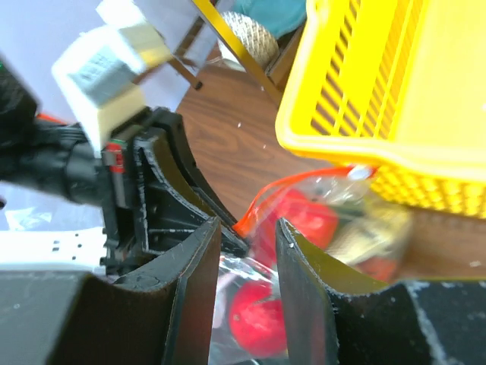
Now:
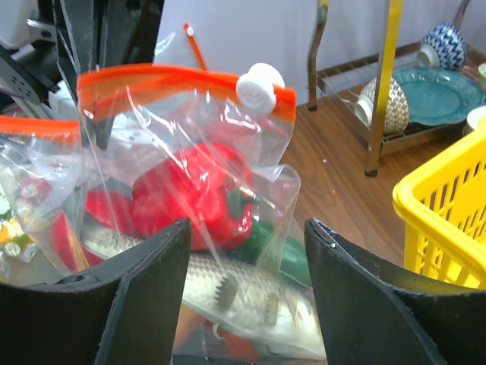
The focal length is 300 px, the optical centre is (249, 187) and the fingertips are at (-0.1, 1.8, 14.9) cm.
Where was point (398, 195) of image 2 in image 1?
[280, 139]
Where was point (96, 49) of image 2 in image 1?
out of view
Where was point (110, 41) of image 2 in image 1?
out of view
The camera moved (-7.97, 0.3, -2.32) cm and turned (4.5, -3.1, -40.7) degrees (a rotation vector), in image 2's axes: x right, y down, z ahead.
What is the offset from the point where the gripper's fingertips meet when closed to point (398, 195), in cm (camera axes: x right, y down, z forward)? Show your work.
Same point in image 1: (280, 139)
Lens distortion: small
Without the rotation = (280, 139) rotated by (-4.5, 3.1, 40.7) degrees = (311, 198)
Disparity in x = 311 − 398 = -87 px
Pixels from centre = 311 − 249 = 62 px
Depth = (focal length × move right − pixels from centre × move ahead) ÷ disparity = (300 × (-7.97) − 62 × (-2.32)) ÷ (-87) = (-2391 − (-143.84)) ÷ (-87) = -2247.16 ÷ (-87) = 25.8 cm
Right of the camera = (x − centre x) × depth ÷ focal length = (398 − 249) × 25.8 ÷ 300 = 12.8 cm
Down from the camera = (y − centre y) × depth ÷ focal length = (195 − 187) × 25.8 ÷ 300 = 0.7 cm
From the fingertips = (right, down, depth) − fingertips = (12.8, 0.7, 25.8) − (-0.1, 1.8, 14.9) = (12.9, -1.1, 10.9) cm
Between the fingers? no
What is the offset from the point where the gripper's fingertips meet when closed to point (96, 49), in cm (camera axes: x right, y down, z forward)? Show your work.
Same point in image 1: out of view, so can't triangulate
Estimated depth ≈ 16.0 cm
Right of the camera = (x − centre x) × depth ÷ focal length = (96 − 249) × 16.0 ÷ 300 = -8.2 cm
Down from the camera = (y − centre y) × depth ÷ focal length = (49 − 187) × 16.0 ÷ 300 = -7.4 cm
From the fingertips = (right, down, depth) − fingertips = (-8.2, -7.4, 16.0) − (-0.1, 1.8, 14.9) = (-8.1, -9.2, 1.1) cm
Between the fingers? no
